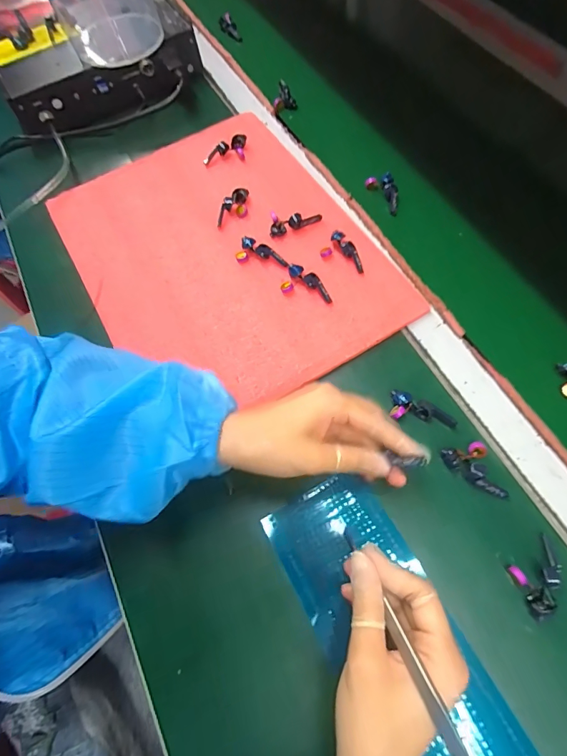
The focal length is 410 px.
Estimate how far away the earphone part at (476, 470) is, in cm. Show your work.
Edges: (473, 441), (501, 499)
True span: about 4.9 cm
Span in pixels = sqrt((501 - 473)^2 + (499 - 441)^2) = 64 px
Depth = focal length * true span / span in pixels = 410 * 4.9 / 64 = 31.4 cm
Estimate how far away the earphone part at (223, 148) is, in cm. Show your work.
Edges: (203, 160), (245, 153)
True span: about 4.8 cm
Span in pixels = sqrt((245 - 203)^2 + (160 - 153)^2) = 43 px
Depth = focal length * true span / span in pixels = 410 * 4.8 / 43 = 45.8 cm
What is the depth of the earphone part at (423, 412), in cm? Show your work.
Edges: (390, 411), (456, 422)
True span: about 5.5 cm
Span in pixels = sqrt((456 - 390)^2 + (422 - 411)^2) = 67 px
Depth = focal length * true span / span in pixels = 410 * 5.5 / 67 = 33.7 cm
